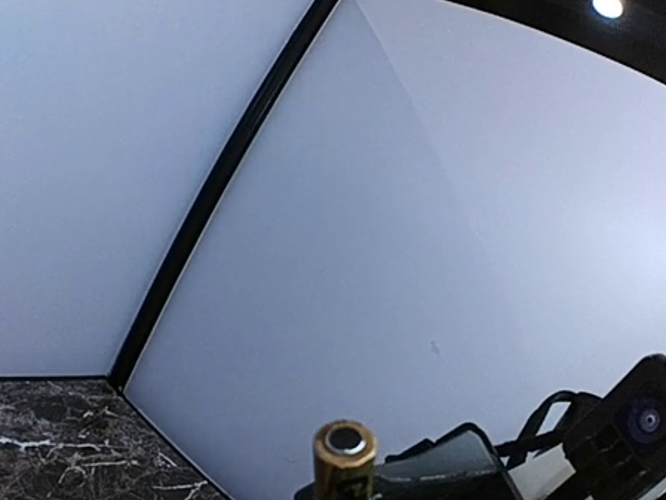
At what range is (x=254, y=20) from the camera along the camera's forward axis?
85.2 cm

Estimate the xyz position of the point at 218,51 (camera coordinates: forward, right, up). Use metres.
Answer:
(0.823, -0.197, 0.344)

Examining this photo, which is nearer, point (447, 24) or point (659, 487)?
point (659, 487)

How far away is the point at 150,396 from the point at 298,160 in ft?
1.830

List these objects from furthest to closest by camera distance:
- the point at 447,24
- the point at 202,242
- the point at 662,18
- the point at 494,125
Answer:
the point at 662,18
the point at 202,242
the point at 447,24
the point at 494,125

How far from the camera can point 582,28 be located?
258.5cm

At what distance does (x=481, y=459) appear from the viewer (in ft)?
0.554

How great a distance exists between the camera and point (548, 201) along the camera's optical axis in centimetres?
72.5

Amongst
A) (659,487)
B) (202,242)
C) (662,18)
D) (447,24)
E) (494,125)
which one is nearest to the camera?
(659,487)

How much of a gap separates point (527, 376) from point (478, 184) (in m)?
0.303

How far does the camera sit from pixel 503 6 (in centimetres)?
281.7

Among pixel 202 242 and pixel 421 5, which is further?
pixel 202 242

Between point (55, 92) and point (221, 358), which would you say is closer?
point (55, 92)

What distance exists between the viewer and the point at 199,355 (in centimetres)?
93.2

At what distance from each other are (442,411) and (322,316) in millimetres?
252

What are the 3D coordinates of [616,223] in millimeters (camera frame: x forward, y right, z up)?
(677, 420, 41)

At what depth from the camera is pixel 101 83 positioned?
667mm

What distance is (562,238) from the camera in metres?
0.707

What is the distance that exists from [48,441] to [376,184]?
0.661 meters

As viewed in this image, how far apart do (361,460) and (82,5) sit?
702mm

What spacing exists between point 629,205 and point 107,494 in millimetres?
861

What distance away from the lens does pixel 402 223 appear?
0.814 metres

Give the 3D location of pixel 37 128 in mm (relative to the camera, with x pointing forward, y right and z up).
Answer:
(612, -409, 170)
